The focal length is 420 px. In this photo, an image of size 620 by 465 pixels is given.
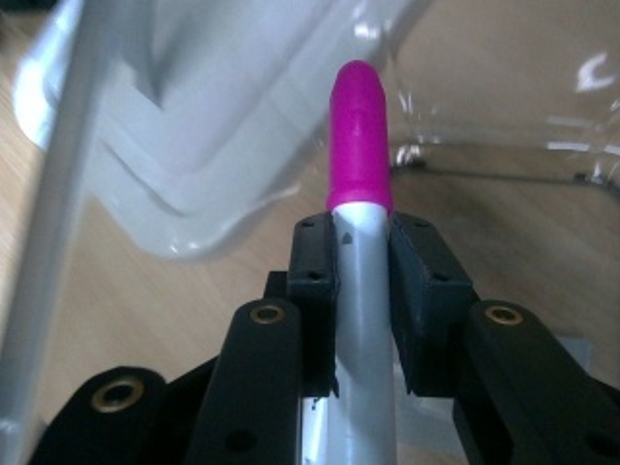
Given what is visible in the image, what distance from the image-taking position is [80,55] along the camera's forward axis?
0.769 feet

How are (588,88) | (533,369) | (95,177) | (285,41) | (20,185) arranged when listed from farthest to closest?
1. (20,185)
2. (95,177)
3. (285,41)
4. (588,88)
5. (533,369)

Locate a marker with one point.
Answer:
[359, 165]

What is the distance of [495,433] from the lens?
0.07 metres

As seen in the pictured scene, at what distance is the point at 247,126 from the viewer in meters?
0.20

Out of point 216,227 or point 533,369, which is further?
point 216,227

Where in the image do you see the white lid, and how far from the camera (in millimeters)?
(200, 124), 207 millimeters

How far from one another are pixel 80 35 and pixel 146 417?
0.25 m

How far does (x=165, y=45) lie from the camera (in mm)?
218

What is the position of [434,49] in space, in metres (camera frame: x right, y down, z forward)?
(0.056, -0.081, 0.185)

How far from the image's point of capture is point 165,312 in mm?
207

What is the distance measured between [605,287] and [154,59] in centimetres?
23.0

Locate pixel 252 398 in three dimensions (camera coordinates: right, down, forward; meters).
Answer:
(-0.007, 0.021, 0.054)

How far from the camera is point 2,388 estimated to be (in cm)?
23.0

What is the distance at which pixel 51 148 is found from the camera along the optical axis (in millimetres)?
237

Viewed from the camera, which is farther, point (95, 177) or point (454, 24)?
point (95, 177)

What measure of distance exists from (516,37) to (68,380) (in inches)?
10.55

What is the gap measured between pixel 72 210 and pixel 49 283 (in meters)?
0.04

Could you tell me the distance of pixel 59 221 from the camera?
23.3cm
